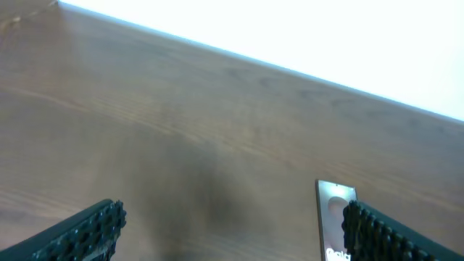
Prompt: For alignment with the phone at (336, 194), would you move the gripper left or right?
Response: Easy: right.

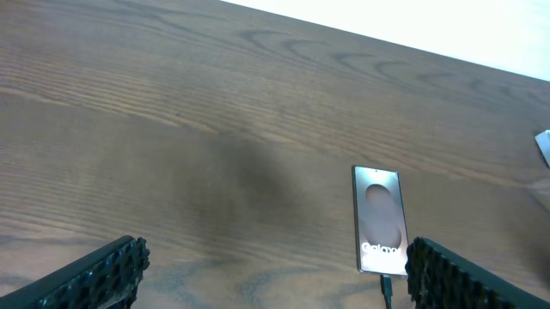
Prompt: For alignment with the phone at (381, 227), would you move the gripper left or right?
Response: Easy: right.

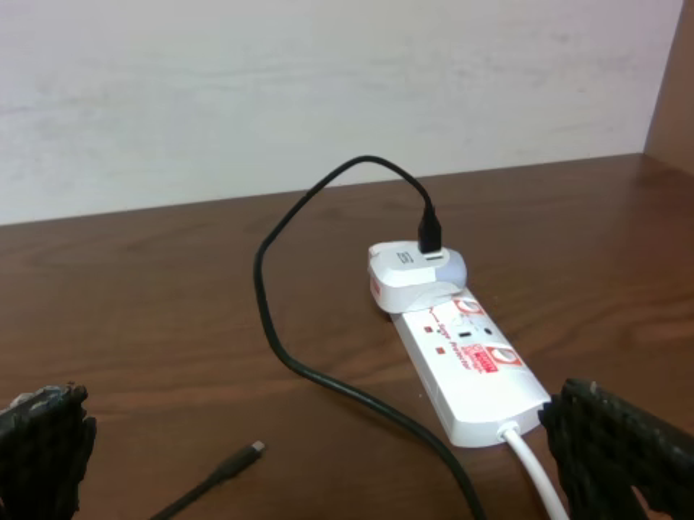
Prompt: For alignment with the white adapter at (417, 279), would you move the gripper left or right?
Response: Easy: right.

